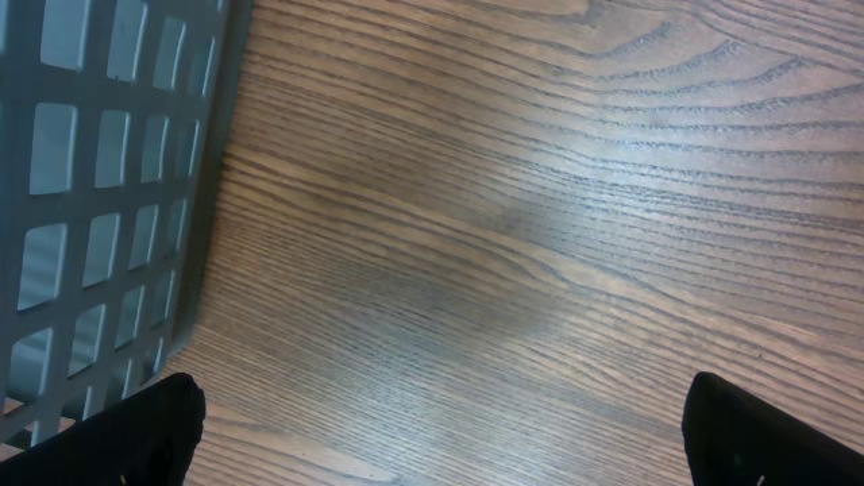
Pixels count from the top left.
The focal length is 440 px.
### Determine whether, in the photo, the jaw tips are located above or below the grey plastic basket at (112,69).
Below.

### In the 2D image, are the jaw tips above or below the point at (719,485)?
Above.

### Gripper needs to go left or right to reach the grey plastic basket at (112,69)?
Left.

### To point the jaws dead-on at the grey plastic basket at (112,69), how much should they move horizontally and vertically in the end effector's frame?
10.7 cm left, 6.1 cm up.

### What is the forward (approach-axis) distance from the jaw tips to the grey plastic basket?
8.5 cm.

